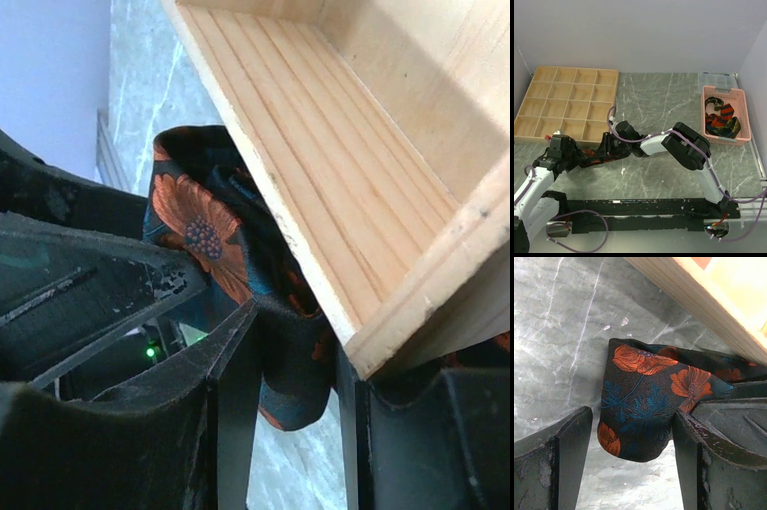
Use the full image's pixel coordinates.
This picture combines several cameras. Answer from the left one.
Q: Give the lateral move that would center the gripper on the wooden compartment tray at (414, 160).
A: right 3.0cm
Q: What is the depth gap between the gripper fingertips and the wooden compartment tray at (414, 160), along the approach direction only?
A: 1.1cm
